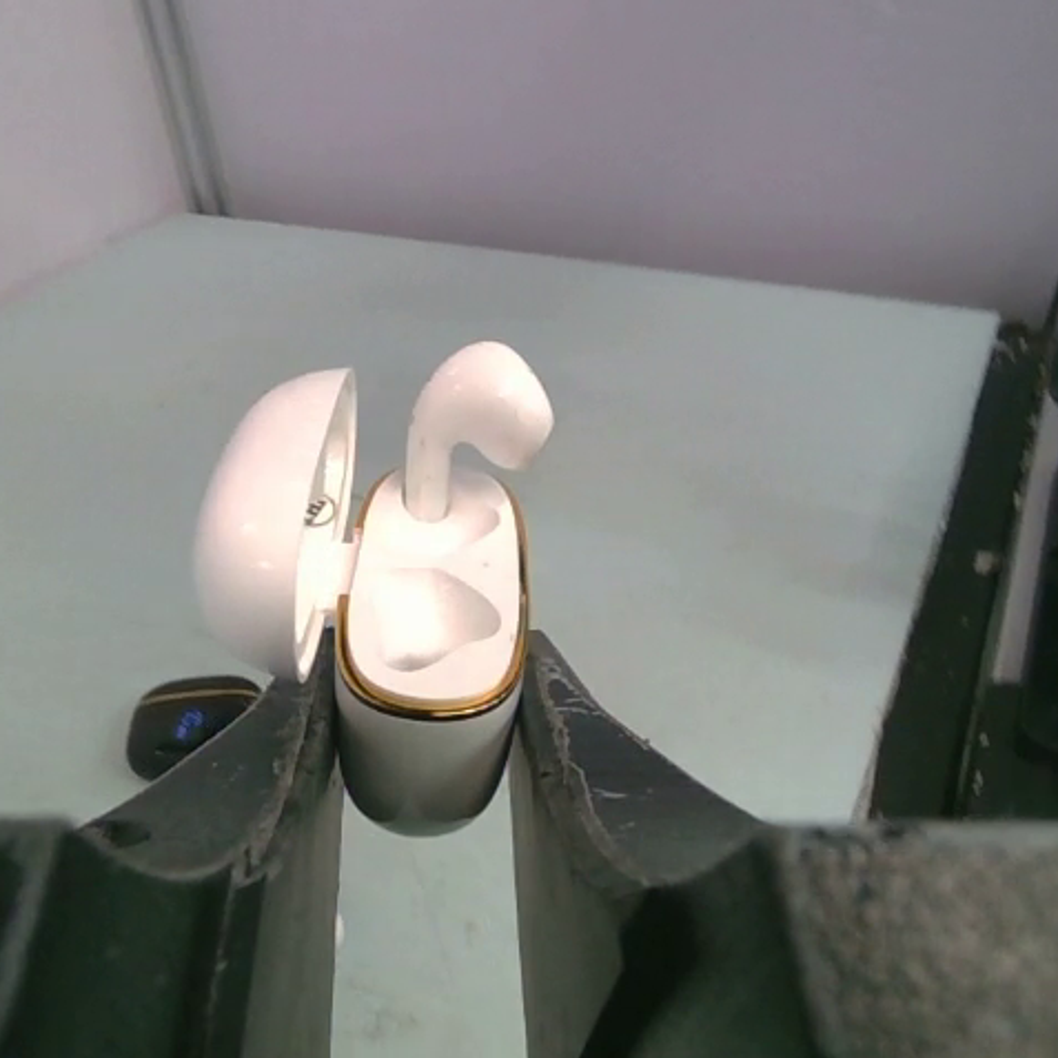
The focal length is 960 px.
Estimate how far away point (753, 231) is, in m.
0.687
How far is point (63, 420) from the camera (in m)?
0.605
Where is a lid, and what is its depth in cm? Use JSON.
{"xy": [269, 542], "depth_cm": 10.0}
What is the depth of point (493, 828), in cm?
33.9
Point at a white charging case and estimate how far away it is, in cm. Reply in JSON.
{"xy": [411, 582], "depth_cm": 12.0}
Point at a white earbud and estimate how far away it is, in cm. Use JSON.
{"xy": [484, 404], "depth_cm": 12.6}
